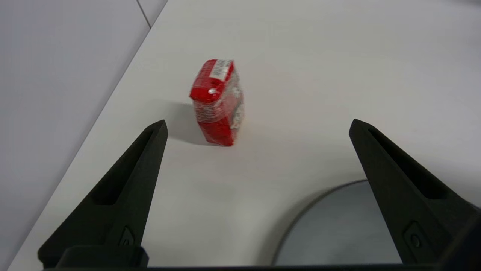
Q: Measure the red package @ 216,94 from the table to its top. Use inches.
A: 3.6 inches
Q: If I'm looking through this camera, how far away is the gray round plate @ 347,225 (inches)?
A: 8.8 inches
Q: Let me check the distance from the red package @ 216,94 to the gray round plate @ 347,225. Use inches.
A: 6.6 inches
